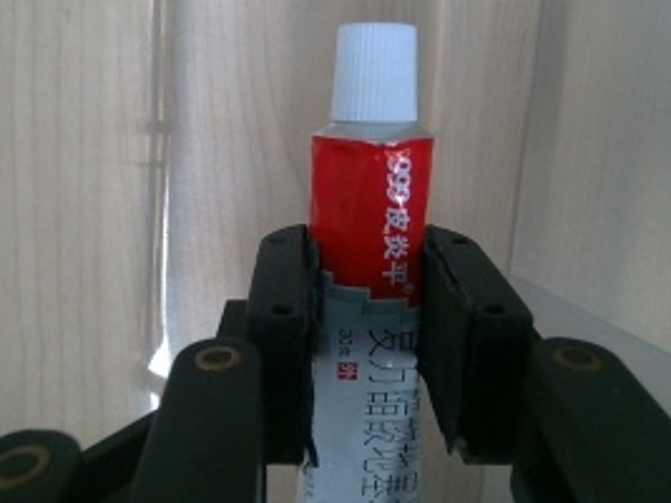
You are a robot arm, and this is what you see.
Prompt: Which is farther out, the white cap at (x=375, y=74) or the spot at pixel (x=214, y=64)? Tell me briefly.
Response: The spot at pixel (x=214, y=64) is further away.

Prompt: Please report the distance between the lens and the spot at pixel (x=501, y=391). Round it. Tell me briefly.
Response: 8 centimetres, roughly.

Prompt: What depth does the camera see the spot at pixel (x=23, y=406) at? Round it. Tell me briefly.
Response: Estimated at 14 centimetres.

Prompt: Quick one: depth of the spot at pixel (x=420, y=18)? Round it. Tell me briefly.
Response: The camera is 13 centimetres from the spot at pixel (x=420, y=18).

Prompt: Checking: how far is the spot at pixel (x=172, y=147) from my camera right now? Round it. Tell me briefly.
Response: That's 13 centimetres.

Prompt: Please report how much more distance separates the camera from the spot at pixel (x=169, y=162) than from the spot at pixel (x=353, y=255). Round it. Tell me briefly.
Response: 4 centimetres farther.

